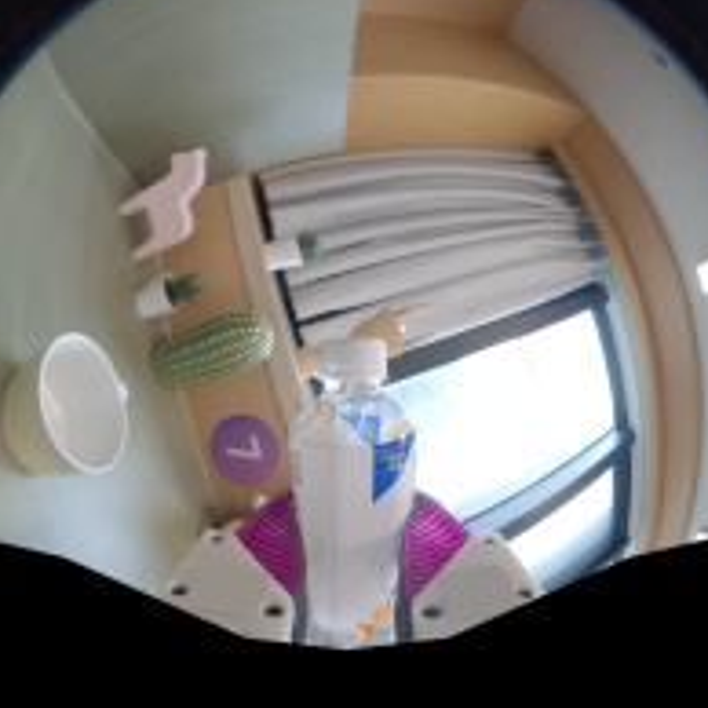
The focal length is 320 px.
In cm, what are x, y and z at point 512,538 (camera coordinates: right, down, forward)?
(65.1, 74.4, 101.6)

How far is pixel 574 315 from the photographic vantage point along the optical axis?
3.697 ft

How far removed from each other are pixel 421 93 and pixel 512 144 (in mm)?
589

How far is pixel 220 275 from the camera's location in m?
0.493

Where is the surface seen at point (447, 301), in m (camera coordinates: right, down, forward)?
(0.266, -0.152, 0.878)

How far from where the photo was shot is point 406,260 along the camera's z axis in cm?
83.6

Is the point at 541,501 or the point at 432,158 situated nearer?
the point at 432,158

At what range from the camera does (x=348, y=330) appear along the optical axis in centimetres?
80.2

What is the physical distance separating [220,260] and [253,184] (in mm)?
469

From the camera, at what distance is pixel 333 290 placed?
0.792m

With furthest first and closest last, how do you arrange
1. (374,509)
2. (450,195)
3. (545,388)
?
(545,388), (450,195), (374,509)

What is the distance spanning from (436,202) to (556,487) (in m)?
1.222

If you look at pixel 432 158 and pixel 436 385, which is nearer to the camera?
pixel 432 158

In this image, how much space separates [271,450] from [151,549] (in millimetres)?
256

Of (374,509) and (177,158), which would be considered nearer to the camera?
(374,509)

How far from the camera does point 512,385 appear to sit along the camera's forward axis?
1.209 m

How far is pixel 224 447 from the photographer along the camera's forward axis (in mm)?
463

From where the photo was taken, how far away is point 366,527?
101 millimetres

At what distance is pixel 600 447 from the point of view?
118.0 centimetres

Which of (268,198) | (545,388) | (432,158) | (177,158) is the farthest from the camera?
(545,388)

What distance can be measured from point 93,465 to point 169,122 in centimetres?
46.4

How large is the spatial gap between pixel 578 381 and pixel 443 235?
1034mm

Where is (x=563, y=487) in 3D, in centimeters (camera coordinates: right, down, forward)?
(90.3, 56.3, 105.3)
